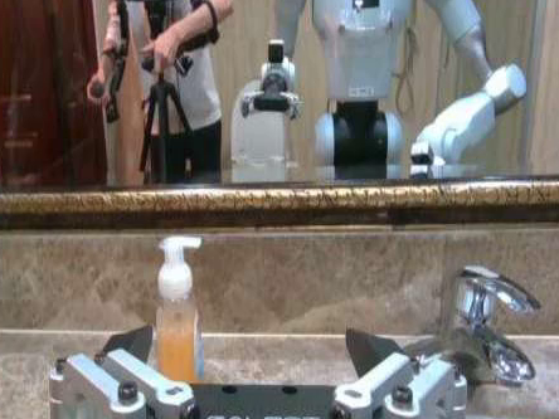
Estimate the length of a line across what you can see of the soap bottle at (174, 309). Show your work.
True size ≈ 4.8 cm
Edge pixels: (158, 309), (197, 309)
Size in pixels = 197 − 158 = 39 px
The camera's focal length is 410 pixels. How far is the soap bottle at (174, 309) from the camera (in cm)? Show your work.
Depth = focal length × true size / size in pixels = 410 × 4.8 / 39 = 50.5 cm
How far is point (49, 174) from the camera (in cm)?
203.4
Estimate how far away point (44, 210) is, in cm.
56.6
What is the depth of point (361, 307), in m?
0.60
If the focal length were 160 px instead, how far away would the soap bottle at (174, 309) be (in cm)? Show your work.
Depth = focal length × true size / size in pixels = 160 × 4.8 / 39 = 19.7 cm
